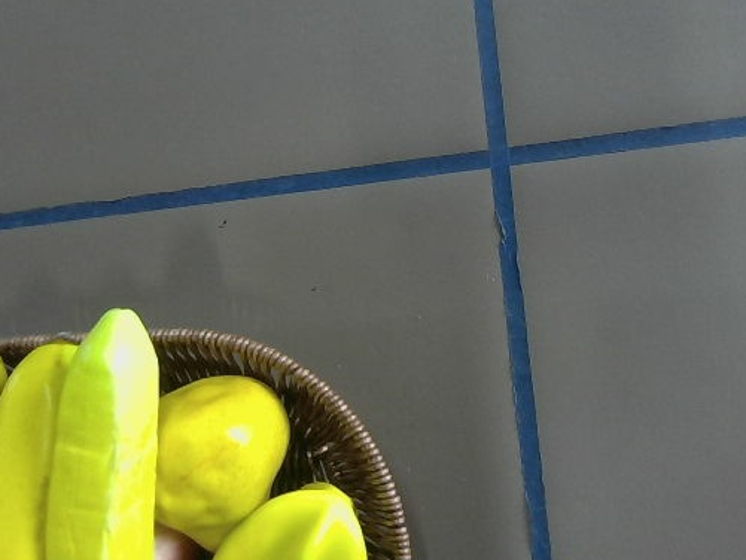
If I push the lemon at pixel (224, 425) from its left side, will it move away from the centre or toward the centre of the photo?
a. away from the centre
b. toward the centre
b
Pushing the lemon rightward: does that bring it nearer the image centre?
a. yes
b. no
a
